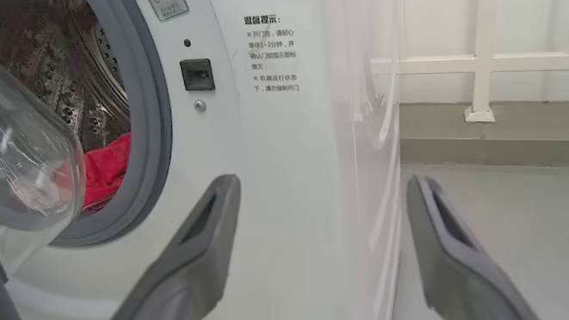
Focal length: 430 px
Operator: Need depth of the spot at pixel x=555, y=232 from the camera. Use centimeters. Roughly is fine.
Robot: It's roughly 76 centimetres from the lens.
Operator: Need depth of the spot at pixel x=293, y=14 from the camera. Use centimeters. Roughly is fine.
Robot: It's roughly 23 centimetres from the lens.
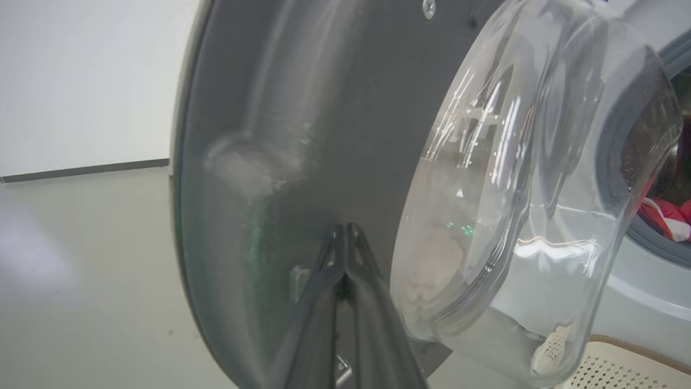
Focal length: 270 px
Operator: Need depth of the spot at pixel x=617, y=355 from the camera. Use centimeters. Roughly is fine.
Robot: It's roughly 40 centimetres from the lens.
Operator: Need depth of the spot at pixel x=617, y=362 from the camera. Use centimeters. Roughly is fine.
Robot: It's roughly 40 centimetres from the lens.
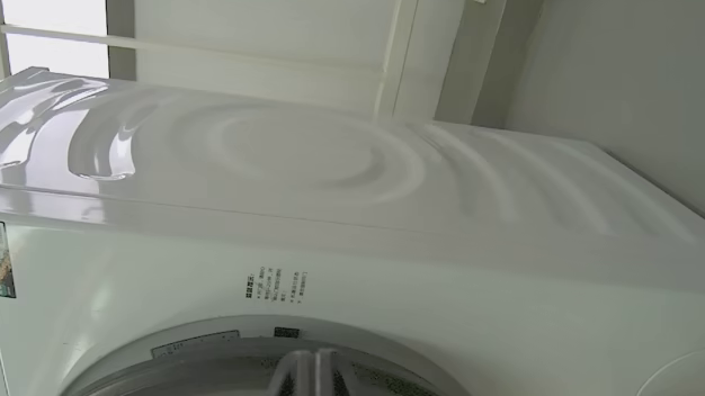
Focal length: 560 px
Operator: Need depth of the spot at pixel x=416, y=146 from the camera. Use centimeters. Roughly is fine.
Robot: It's roughly 68 centimetres from the lens.
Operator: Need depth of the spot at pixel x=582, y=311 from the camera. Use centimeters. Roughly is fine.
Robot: It's roughly 45 centimetres from the lens.
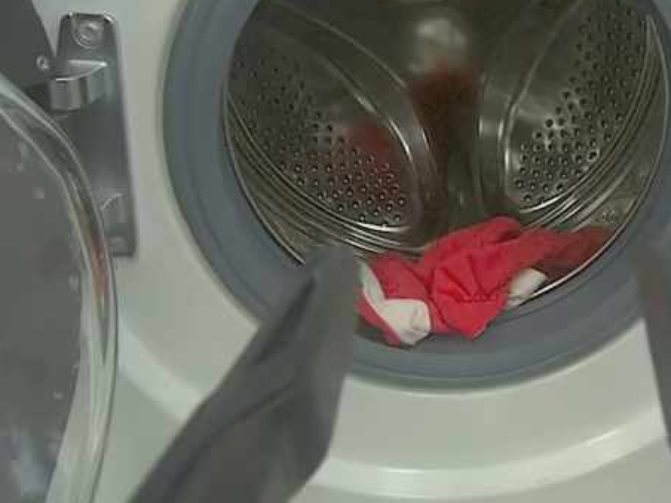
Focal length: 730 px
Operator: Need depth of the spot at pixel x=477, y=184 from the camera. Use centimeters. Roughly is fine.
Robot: It's roughly 78 centimetres from the lens.
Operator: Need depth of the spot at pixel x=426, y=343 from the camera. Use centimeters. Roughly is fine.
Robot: It's roughly 50 centimetres from the lens.
